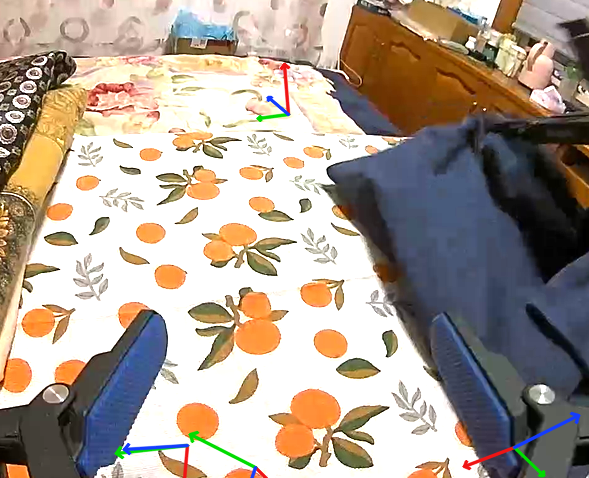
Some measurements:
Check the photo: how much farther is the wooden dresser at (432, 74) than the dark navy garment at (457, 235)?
125.7 centimetres
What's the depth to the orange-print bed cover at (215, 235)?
25.7 centimetres
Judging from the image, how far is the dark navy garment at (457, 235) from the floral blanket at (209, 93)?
96.8 centimetres
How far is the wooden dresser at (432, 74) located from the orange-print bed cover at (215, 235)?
160.3 centimetres
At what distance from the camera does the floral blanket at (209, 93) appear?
105.2 centimetres
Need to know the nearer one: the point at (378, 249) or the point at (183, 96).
the point at (378, 249)
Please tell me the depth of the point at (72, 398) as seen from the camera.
7.0 centimetres
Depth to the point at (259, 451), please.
16.3 centimetres
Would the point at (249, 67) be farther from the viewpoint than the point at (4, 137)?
yes
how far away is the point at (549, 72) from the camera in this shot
125.3 centimetres
